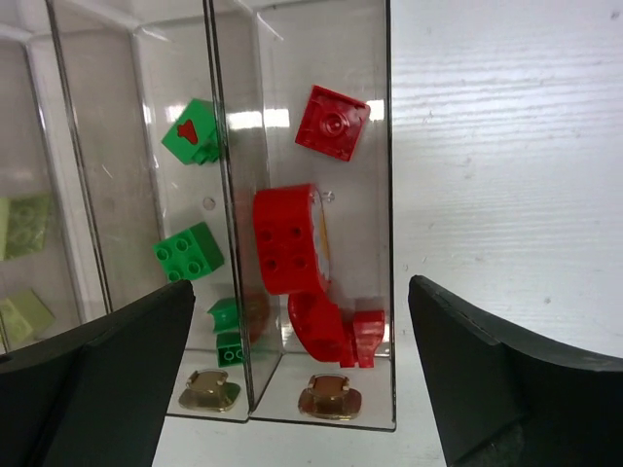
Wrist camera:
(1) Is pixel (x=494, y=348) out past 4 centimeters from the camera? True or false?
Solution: True
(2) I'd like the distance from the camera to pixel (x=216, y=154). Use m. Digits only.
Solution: 0.225
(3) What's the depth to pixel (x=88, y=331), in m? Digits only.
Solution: 0.094
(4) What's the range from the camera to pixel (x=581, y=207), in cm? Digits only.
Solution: 21.3
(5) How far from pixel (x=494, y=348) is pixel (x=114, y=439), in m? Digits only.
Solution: 0.090
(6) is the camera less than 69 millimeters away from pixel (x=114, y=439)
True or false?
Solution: False
